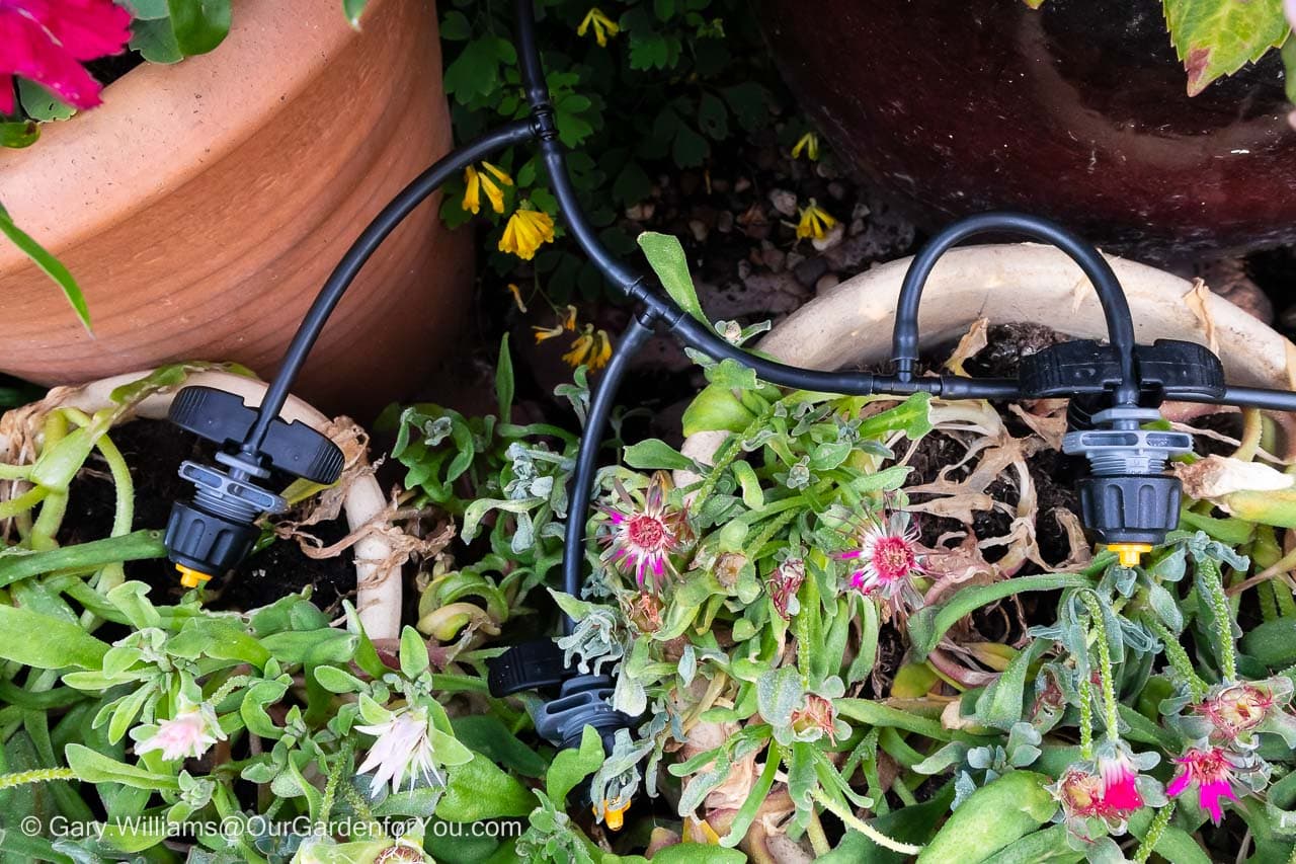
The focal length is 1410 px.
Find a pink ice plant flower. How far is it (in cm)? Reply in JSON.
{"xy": [646, 535], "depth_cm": 38.2}
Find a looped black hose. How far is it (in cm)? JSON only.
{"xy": [361, 257], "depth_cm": 43.4}
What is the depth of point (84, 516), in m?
0.480
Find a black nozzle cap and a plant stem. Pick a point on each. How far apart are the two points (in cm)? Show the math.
Black nozzle cap: at (1130, 507), depth ≈ 37.3 cm
Plant stem: at (1105, 664), depth ≈ 36.6 cm
Gap across the image ≈ 4.1 cm
Depth gap = 37.3 − 36.6 = 0.7 cm
Total distance = √(gap across the image² + depth gap²) = √(4.1² + 0.7²) = 4.2 cm
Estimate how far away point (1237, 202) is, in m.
0.444
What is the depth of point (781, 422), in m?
0.407
